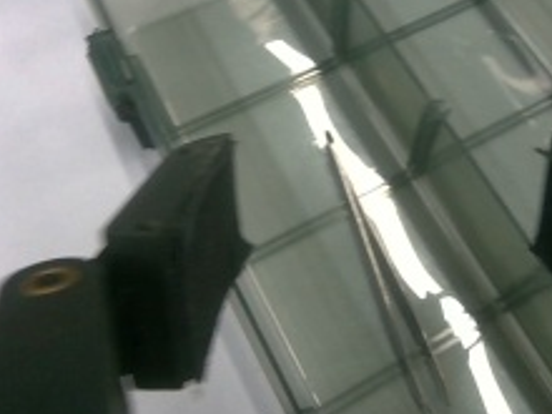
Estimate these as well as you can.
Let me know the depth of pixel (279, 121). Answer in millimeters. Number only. 181
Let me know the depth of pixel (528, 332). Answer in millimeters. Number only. 146
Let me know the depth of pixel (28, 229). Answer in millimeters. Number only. 177
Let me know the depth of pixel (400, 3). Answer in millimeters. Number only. 193
